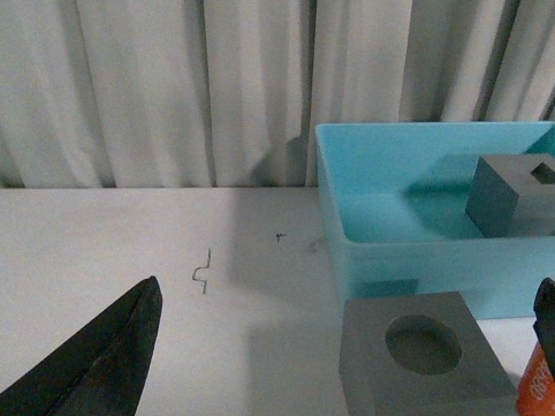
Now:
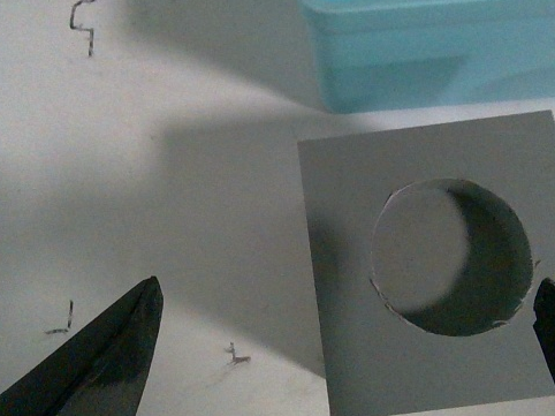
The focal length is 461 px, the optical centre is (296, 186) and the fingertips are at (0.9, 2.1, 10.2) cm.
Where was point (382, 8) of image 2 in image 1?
[380, 245]
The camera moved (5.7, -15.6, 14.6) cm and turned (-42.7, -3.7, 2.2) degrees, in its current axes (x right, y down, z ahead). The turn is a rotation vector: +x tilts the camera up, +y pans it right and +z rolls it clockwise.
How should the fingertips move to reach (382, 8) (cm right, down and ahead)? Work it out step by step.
In image 1: (380, 245)
Lens distortion: small
With the camera's turn undone = (380, 245) rotated by (42.7, 3.7, -2.2) degrees = (430, -149)
Disparity in y = -149 - 8 = -157 px
Pixels from centre = -149 - 186 = -335 px
Depth = (focal length · move down - pixels from centre · move ahead) / disparity = (461 · (-15.6) - (-335) · 14.6) / (-157) = (-7191.6 - (-4891)) / (-157) = -2300.6 / (-157) = 14.7 cm
Right of the camera = (x - centre x) · depth / focal length = (382 - 296) · 14.7 / 461 = 2.7 cm
Down from the camera = (y - centre y) · depth / focal length = (8 - 186) · 14.7 / 461 = -5.7 cm
From the fingertips = (right, down, depth) - fingertips = (2.7, -5.7, 14.7) - (0.9, 2.1, 10.2) = (1.8, -7.8, 4.5) cm
Would closing now pinch that exact spot? no
